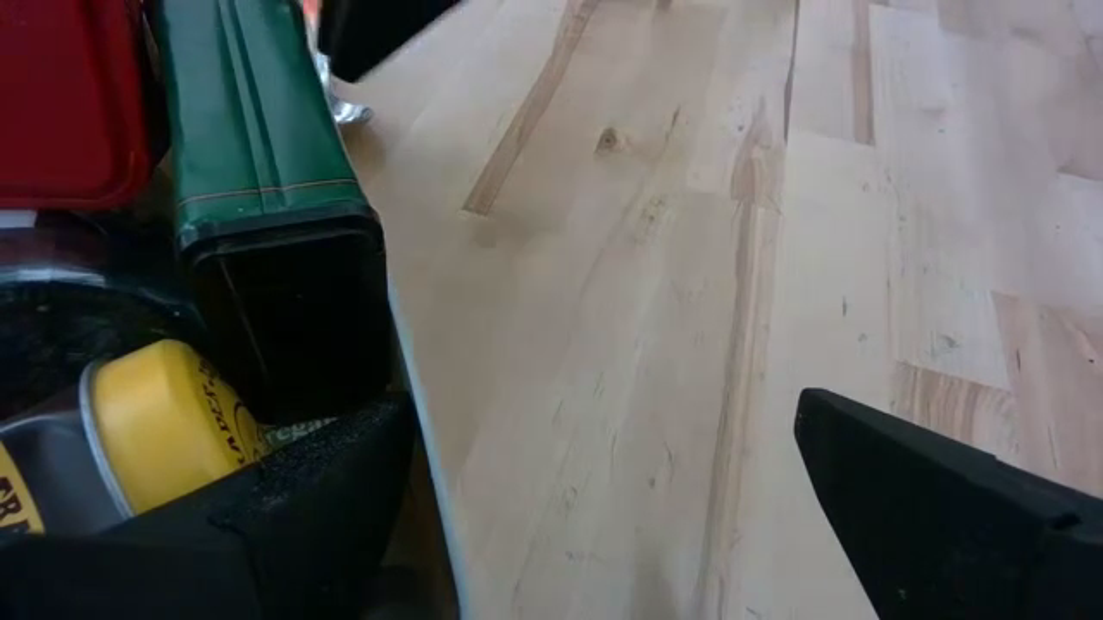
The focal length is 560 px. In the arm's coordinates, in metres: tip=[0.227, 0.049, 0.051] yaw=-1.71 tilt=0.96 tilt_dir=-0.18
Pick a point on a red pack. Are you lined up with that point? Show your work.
Red pack: pixel (81, 117)
Where the gripper would land if it went straight down: (580, 510)
Error right in the picture ~ -0.084 m
Error up in the picture ~ 0.027 m
Picture right, in the arm's axes = (cos(yaw), sin(yaw)) = (cos(-1.71), sin(-1.71)) = (-0.139, -0.990)
Picture up, in the arm's axes = (-sin(yaw), cos(yaw)) = (0.990, -0.139)
Move = error right * picture right + error up * picture up = -0.084 * (-0.139, -0.990) + 0.027 * (0.990, -0.139) = (0.038, 0.079) m
Target = tip + move = (0.227, 0.049) + (0.038, 0.079) = (0.265, 0.128) m
Length of the move = sqrt(0.038**2 + 0.079**2) = 0.088 m
Lined up (within 0.02 m)? 0.088 >= 0.02, so no
